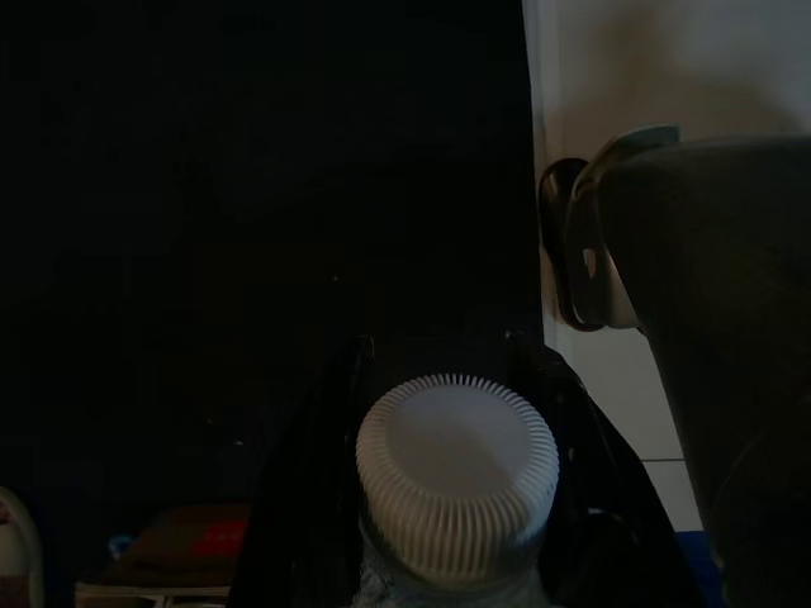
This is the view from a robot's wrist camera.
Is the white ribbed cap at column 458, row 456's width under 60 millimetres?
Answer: yes
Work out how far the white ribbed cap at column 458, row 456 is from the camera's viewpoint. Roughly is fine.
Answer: Depth: 7 centimetres.
